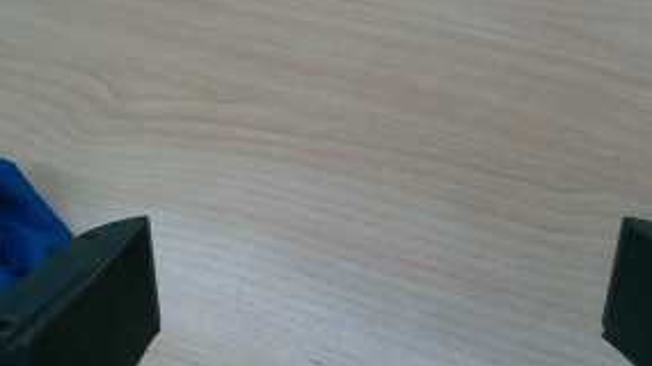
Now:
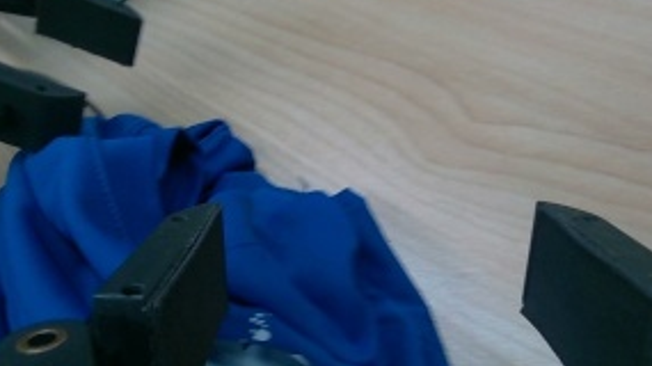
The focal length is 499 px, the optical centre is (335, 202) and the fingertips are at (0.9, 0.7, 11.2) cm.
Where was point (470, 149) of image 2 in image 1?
[115, 121]
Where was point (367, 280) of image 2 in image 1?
[7, 216]
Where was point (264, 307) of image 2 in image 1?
out of view
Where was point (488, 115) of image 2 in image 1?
[131, 95]
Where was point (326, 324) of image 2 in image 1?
out of view
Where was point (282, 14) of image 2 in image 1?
out of view
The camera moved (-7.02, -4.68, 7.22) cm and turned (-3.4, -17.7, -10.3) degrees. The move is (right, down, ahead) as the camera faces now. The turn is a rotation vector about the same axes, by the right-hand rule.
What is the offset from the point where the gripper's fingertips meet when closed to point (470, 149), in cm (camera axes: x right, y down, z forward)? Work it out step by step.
Match in image 1: (115, 121)
Lens distortion: small
Corrected for the turn = (115, 121) rotated by (3.4, 17.7, 10.3) degrees = (298, 75)
Disparity in x = 298 - 470 = -172 px
Pixels from centre = 298 - 335 = -37 px
Depth = (focal length * move right - pixels from centre * move ahead) / disparity = (499 * (-7.02) - (-37) * 7.22) / (-172) = (-3502.98 - (-267.14)) / (-172) = -3235.84 / (-172) = 18.8 cm
Right of the camera = (x - centre x) * depth / focal length = (470 - 335) * 18.8 / 499 = 5.1 cm
Down from the camera = (y - centre y) * depth / focal length = (149 - 202) * 18.8 / 499 = -2.0 cm
Offset = (right, down, depth) - fingertips = (5.1, -2.0, 18.8) - (0.9, 0.7, 11.2) = (4.2, -2.7, 7.6) cm
Between the fingers? no
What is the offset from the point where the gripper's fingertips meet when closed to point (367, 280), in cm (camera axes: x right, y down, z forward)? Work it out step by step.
Match in image 1: (7, 216)
Lens distortion: small
Corrected for the turn = (7, 216) rotated by (3.4, 17.7, 10.3) degrees = (199, 148)
Disparity in x = 199 - 367 = -168 px
Pixels from centre = 199 - 335 = -136 px
Depth = (focal length * move right - pixels from centre * move ahead) / disparity = (499 * (-7.02) - (-136) * 7.22) / (-168) = (-3502.98 - (-981.92)) / (-168) = -2521.06 / (-168) = 15.0 cm
Right of the camera = (x - centre x) * depth / focal length = (367 - 335) * 15.0 / 499 = 1.0 cm
Down from the camera = (y - centre y) * depth / focal length = (280 - 202) * 15.0 / 499 = 2.3 cm
Offset = (right, down, depth) - fingertips = (1.0, 2.3, 15.0) - (0.9, 0.7, 11.2) = (0.1, 1.6, 3.8) cm
Between the fingers? no
